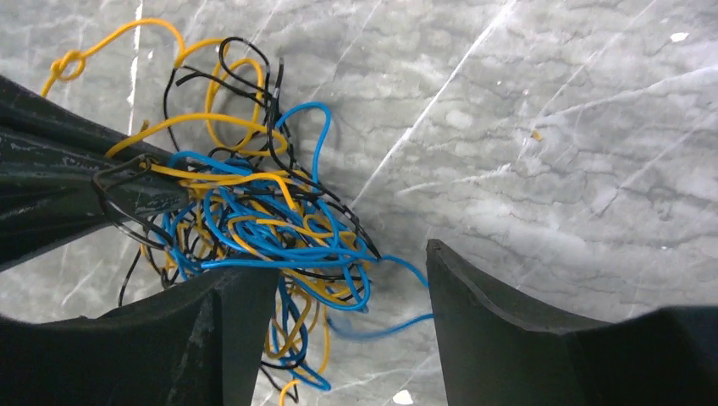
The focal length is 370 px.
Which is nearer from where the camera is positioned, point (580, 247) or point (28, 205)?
point (28, 205)

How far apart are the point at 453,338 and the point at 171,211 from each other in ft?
0.357

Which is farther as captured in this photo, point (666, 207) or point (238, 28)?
point (238, 28)

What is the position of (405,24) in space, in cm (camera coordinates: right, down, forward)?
(1.5, -6.8, 14.0)

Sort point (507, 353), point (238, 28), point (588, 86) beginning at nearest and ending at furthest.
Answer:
point (507, 353) → point (588, 86) → point (238, 28)

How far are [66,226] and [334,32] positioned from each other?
0.118 m

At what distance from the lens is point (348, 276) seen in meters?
0.134

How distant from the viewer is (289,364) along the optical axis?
182 mm

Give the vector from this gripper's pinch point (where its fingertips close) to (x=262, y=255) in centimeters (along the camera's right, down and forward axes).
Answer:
(-2.9, 0.0, -2.6)

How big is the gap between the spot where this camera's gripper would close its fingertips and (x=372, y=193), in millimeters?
25

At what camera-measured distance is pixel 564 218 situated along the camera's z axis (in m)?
0.141

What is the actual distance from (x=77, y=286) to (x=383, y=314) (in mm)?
189

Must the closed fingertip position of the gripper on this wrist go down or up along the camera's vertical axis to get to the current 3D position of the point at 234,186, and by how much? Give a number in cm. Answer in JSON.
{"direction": "up", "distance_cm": 2.4}

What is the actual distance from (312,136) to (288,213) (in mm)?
43

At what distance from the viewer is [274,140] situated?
6.39 inches

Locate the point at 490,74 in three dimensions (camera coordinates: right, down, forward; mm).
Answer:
(47, -47, 136)

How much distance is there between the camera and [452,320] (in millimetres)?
100

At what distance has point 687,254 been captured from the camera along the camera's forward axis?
0.436 ft

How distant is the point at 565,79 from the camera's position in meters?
0.130

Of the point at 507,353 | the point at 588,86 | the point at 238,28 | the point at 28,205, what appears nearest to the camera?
the point at 507,353

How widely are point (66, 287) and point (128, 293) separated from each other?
0.156 feet

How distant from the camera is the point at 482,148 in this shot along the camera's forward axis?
143 mm

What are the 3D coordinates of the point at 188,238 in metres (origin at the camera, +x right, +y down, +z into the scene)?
(-0.083, 0.017, 0.171)

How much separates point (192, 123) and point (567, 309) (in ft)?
0.606

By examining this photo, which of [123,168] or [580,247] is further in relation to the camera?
[580,247]

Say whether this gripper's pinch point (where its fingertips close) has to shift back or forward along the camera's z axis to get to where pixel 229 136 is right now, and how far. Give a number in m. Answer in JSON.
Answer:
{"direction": "forward", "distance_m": 0.021}

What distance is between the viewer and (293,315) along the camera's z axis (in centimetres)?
17.0
